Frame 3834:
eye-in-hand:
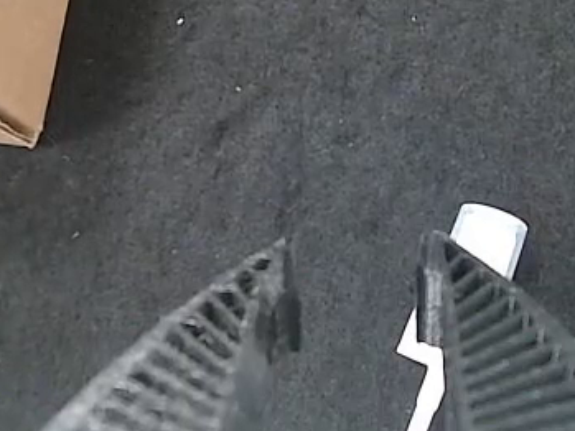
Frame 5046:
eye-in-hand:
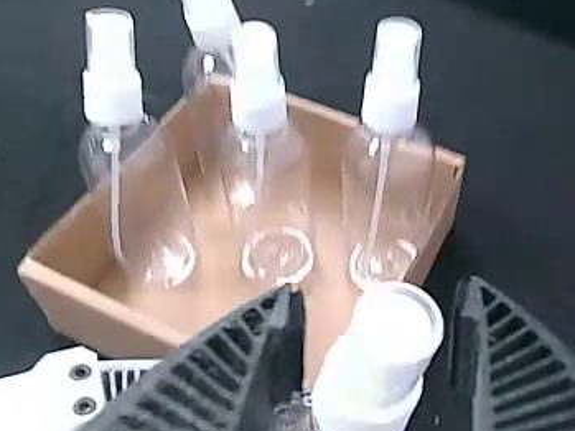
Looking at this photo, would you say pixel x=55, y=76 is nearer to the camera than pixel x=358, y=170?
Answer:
nope
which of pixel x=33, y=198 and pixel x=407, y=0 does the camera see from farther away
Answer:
It would be pixel x=407, y=0.
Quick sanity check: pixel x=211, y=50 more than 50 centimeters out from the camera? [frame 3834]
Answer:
nope
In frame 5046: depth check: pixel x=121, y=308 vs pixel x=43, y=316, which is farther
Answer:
It would be pixel x=43, y=316.
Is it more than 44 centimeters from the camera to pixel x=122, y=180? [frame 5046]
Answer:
nope
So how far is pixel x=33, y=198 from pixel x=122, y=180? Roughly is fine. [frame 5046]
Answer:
Straight line: 13 centimeters.
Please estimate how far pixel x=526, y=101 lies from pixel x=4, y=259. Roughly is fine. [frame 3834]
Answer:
About 15 centimeters.
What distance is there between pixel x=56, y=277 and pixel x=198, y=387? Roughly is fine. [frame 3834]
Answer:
Just about 12 centimeters.
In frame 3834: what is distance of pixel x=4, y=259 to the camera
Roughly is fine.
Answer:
Looks like 22 centimeters.
